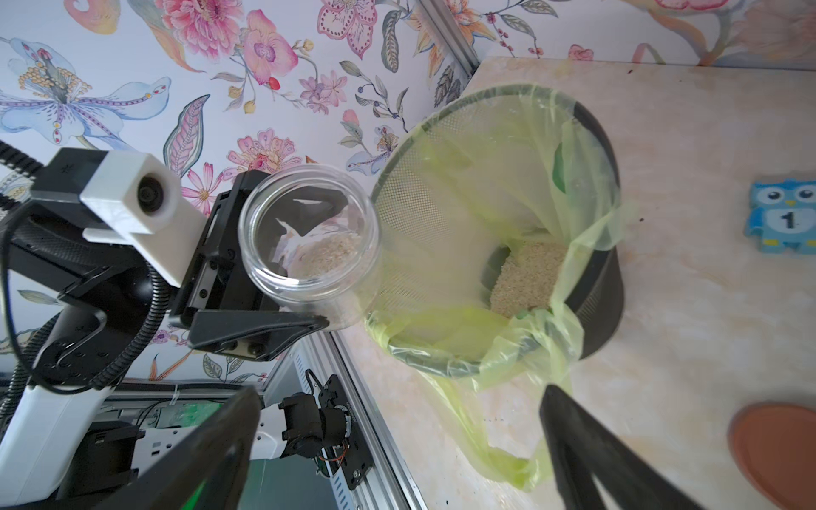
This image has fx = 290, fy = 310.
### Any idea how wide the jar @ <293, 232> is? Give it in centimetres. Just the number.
9.3

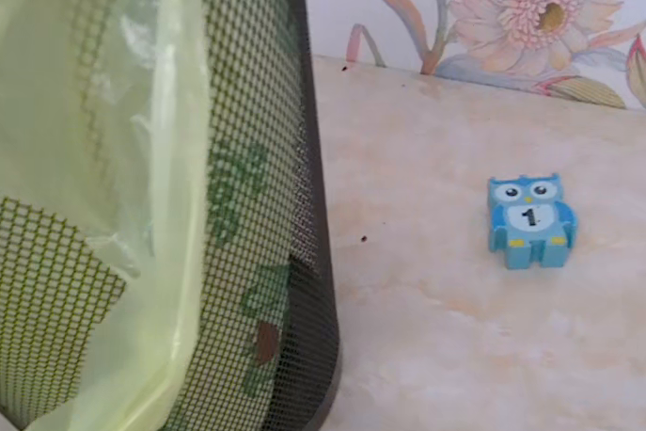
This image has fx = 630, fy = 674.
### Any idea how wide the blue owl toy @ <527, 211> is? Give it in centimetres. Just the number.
5.5

